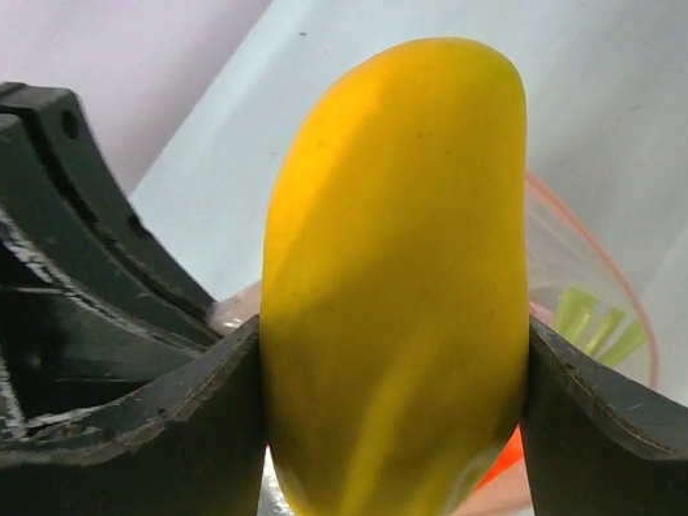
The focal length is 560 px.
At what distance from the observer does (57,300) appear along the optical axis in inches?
5.86

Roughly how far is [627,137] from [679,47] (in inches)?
3.33

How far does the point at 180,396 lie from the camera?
0.093 m

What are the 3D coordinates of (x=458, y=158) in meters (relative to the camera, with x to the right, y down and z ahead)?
(0.022, -0.019, 0.104)

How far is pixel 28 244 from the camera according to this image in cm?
13.2

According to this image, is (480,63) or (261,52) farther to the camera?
(261,52)

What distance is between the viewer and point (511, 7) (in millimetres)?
510

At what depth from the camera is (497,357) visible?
0.355 ft

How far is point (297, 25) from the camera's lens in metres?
0.665

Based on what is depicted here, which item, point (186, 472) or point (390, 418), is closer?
point (186, 472)

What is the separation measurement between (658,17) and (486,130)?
0.429 metres

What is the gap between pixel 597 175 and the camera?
408mm

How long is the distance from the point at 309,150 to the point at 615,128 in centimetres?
38.1

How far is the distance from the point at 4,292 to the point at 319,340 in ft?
0.279

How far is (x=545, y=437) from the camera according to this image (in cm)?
11.1

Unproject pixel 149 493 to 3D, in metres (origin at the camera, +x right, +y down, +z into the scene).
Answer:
(-0.024, 0.030, 0.072)

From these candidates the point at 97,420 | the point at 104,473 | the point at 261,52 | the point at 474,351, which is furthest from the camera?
the point at 261,52

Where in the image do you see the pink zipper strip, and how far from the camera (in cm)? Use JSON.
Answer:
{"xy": [650, 338], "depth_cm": 34.9}
